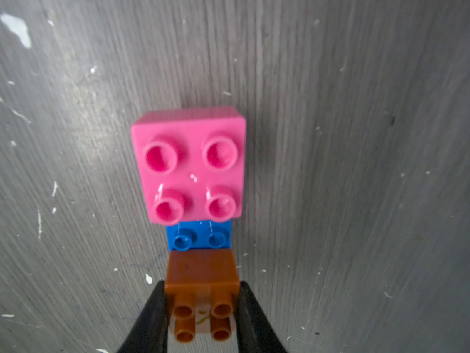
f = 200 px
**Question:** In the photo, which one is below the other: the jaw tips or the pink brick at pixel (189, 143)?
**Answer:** The jaw tips.

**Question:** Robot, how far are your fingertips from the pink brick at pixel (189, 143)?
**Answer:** Roughly 72 millimetres.

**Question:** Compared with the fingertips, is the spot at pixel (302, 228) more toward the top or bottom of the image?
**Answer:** Top.

